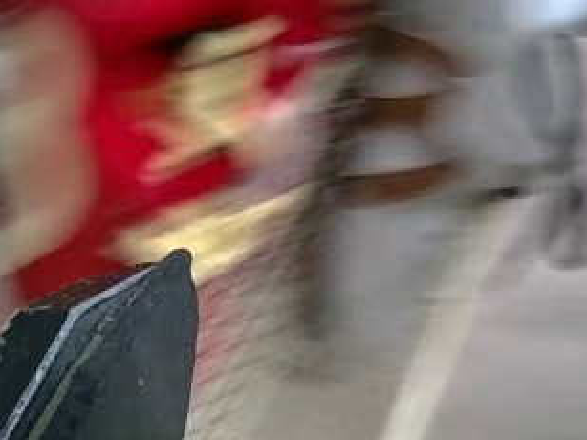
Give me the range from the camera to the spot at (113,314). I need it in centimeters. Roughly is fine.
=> approx. 8cm
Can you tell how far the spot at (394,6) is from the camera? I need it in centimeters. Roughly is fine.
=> approx. 25cm
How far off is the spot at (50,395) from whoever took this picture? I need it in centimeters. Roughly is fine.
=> approx. 7cm
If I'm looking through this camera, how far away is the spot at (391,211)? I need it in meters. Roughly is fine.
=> approx. 0.28m
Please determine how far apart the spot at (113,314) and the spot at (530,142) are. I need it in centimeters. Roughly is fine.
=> approx. 21cm
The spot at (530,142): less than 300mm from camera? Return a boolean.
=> true
